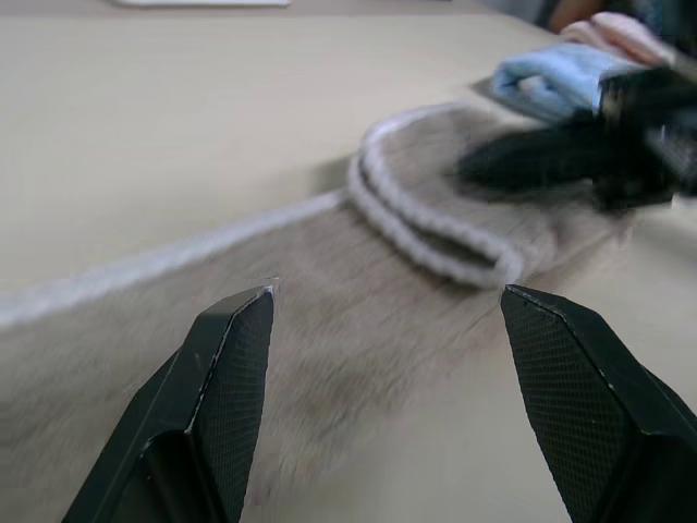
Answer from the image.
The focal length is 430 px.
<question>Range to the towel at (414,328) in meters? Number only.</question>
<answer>0.16</answer>
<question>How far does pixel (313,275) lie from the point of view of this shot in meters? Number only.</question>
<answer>0.17</answer>
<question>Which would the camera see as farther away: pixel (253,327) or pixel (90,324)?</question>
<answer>pixel (90,324)</answer>
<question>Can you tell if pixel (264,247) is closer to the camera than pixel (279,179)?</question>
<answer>yes</answer>
